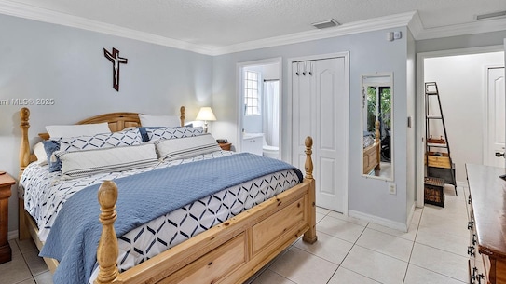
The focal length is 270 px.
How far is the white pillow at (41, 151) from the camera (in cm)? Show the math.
Edge pixels: (36, 143), (43, 164)
Physical size: about 22.3 cm
Size in pixels = sqrt((43 - 36)^2 + (164 - 143)^2) = 22 px
Distance = focal length * physical size / size in pixels = 270 * 22.3 / 22 = 273.7 cm
